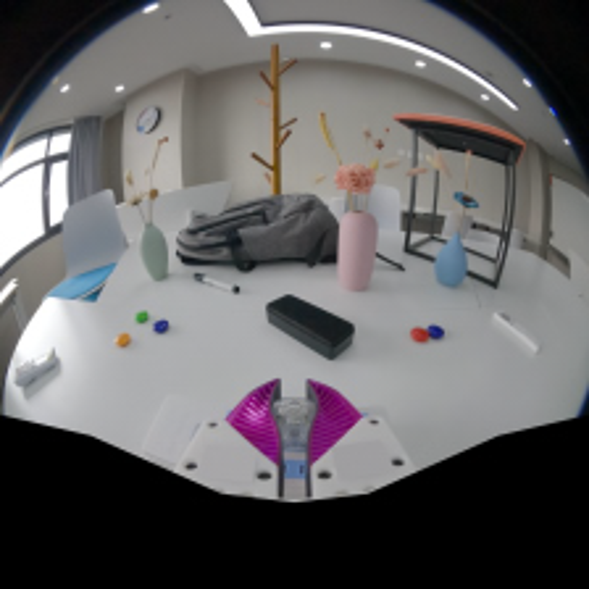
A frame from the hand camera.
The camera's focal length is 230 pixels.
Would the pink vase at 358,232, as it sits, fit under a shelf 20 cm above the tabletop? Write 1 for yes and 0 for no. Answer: 1
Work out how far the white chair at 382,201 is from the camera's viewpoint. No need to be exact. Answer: 139 cm
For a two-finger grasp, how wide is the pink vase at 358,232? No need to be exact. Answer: 7 cm
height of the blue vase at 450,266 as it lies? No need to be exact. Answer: 11 cm
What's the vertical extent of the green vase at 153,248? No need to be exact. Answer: 14 cm
